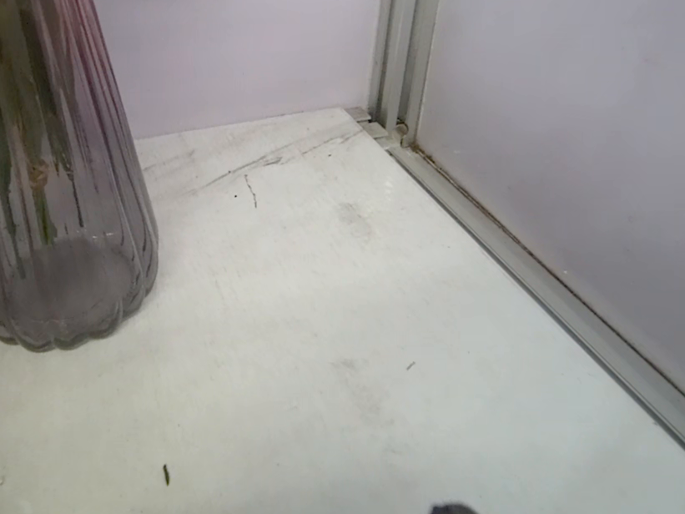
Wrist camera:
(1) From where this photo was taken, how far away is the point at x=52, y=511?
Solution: 19.4 cm, roughly.
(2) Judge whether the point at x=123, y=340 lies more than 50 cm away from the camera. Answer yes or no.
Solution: no
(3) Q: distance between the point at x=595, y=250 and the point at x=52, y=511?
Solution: ~31.0 cm
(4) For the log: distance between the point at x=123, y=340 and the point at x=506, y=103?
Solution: About 28.3 cm.
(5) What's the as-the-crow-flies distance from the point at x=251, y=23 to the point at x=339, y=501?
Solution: Roughly 33.3 cm.
